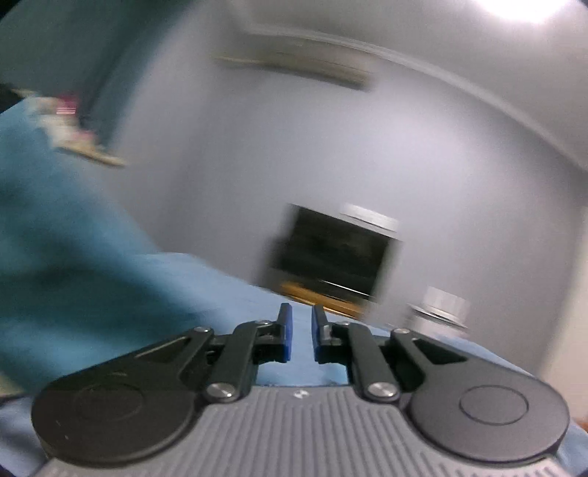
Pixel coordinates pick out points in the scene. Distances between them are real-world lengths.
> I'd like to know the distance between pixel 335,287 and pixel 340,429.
1.84 m
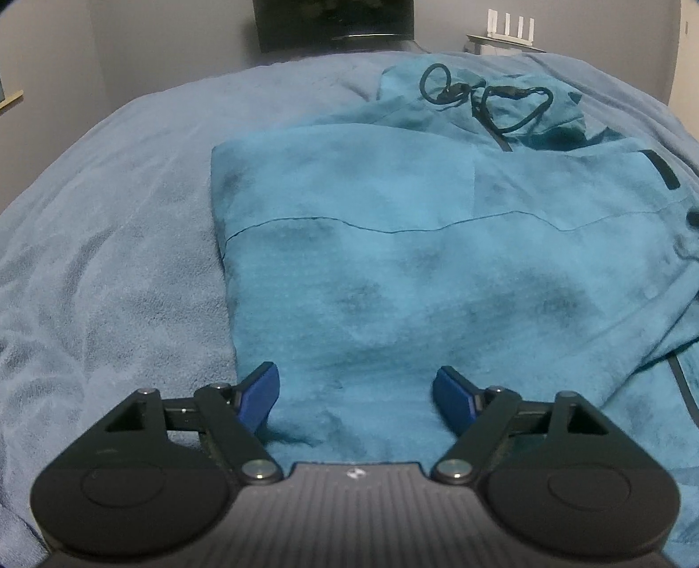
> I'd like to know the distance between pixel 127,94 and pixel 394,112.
2.02 m
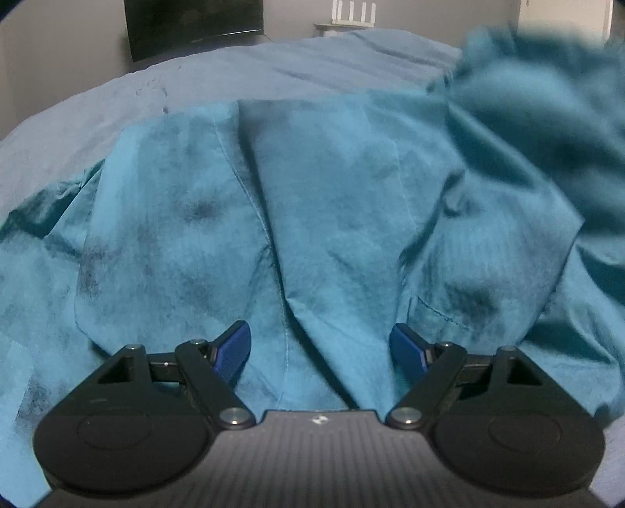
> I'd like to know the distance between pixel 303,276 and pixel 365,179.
0.06 m
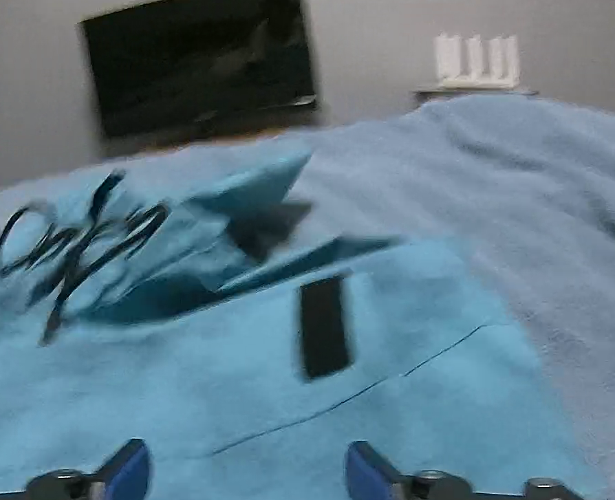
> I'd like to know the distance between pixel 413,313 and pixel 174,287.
0.17 m
